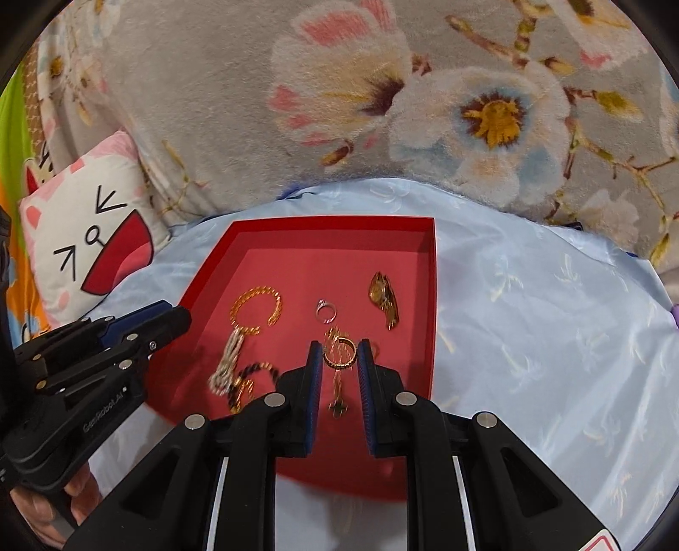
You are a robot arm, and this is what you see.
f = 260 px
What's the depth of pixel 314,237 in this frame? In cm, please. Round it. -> 30 cm from the camera.
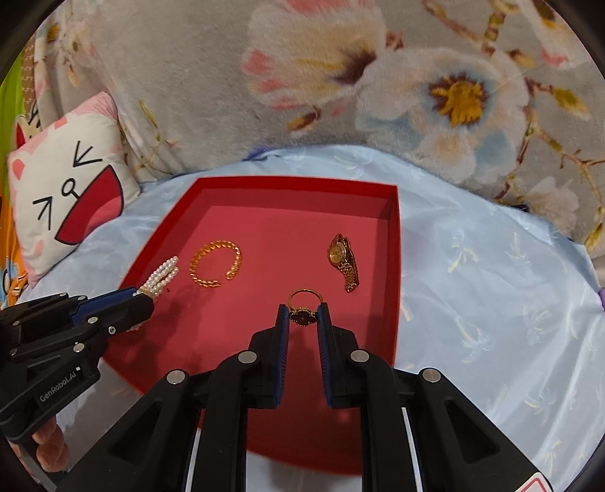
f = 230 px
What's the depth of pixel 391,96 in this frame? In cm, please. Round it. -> 21 cm from the camera.
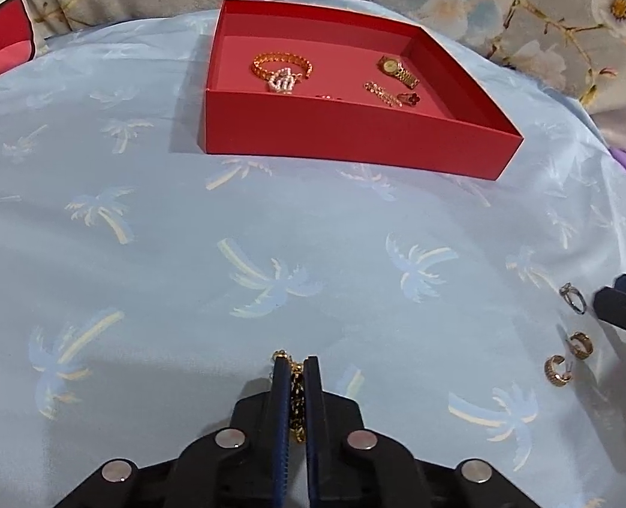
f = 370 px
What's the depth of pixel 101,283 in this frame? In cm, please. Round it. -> 14 cm from the camera.
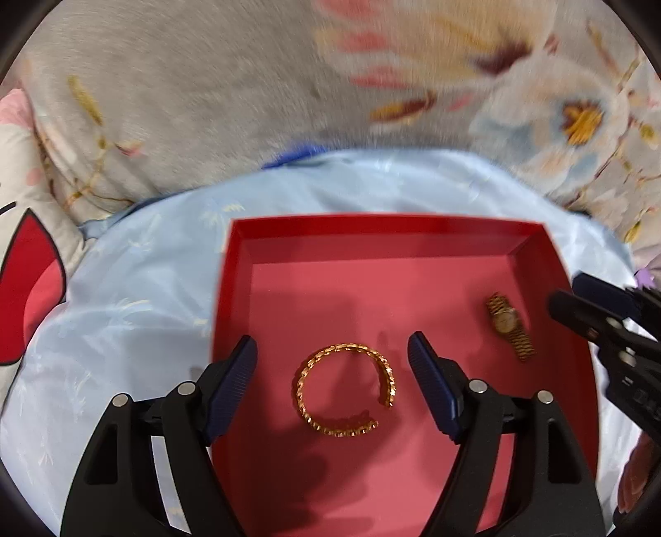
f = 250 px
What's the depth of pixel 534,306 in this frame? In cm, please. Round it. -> 17 cm from the camera.
